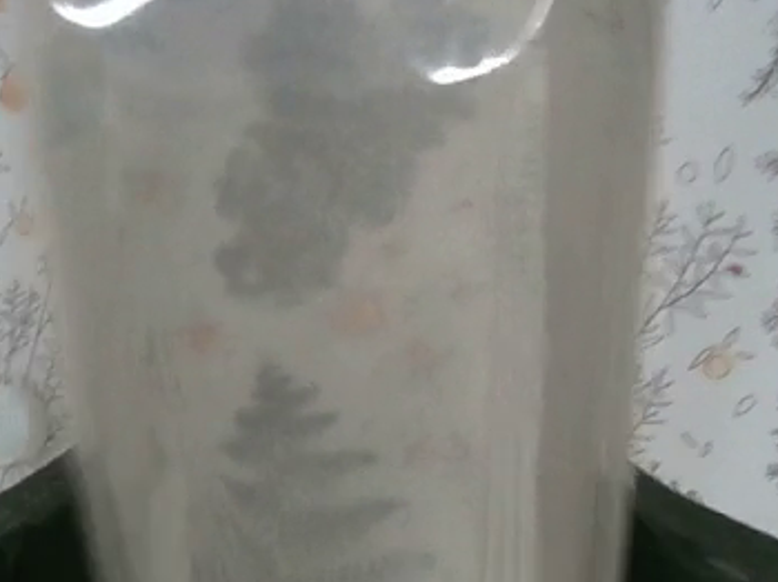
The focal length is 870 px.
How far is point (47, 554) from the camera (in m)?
0.104
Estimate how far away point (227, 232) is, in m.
0.311
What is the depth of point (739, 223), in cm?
27.3
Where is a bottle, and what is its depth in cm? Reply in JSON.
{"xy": [341, 34], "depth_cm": 29.4}
